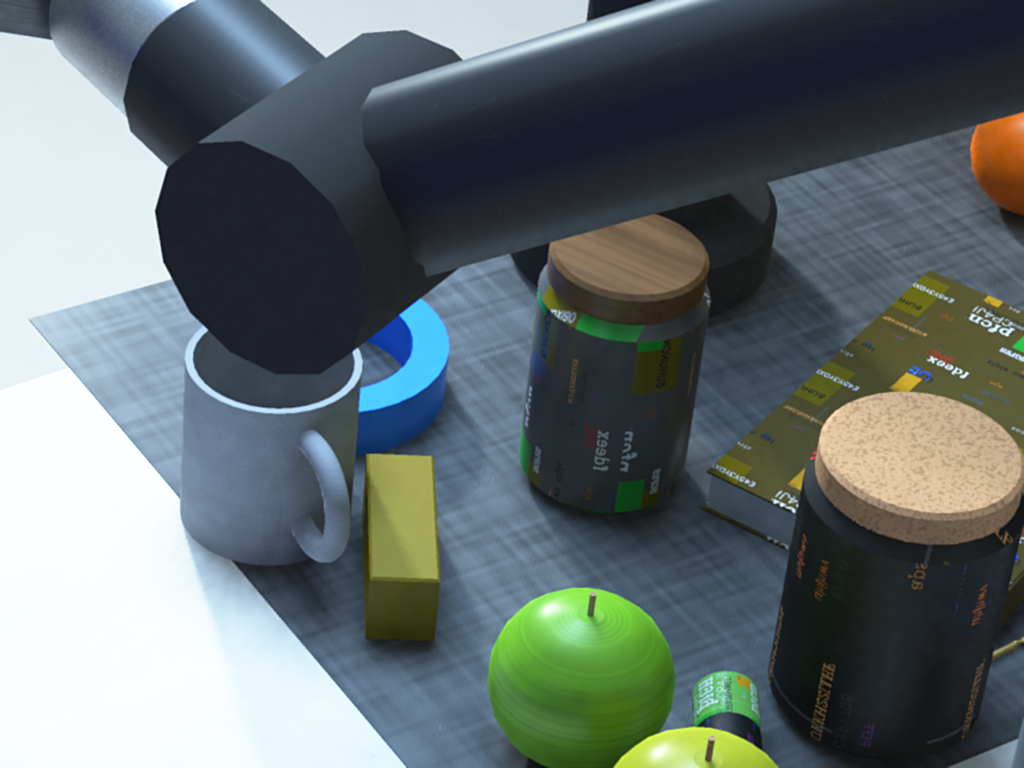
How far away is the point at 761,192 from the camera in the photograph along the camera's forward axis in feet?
4.950

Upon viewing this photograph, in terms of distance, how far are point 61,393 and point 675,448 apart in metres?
0.267

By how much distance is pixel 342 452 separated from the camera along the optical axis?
1.302m

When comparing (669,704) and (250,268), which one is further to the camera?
(669,704)

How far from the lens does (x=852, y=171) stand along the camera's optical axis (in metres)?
1.597

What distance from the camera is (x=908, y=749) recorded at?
1245 mm

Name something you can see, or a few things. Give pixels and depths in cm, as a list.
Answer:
- block [400, 548]: 128.1 cm
- mug [267, 456]: 128.2 cm

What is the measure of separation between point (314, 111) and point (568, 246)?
46.6 cm

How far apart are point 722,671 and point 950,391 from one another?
0.755 ft

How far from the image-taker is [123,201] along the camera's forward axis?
3054 mm

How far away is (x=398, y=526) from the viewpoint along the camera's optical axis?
129.2 centimetres

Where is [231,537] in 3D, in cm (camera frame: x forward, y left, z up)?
(130.9, 11.3, -6.2)

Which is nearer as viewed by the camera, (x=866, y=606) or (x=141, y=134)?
(x=141, y=134)

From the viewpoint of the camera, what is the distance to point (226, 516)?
130.4 centimetres

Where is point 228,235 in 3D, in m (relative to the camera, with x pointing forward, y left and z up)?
(0.862, 0.075, 0.039)

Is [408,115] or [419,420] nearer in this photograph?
[408,115]

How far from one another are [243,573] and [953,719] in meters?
0.290

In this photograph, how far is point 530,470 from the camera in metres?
1.364
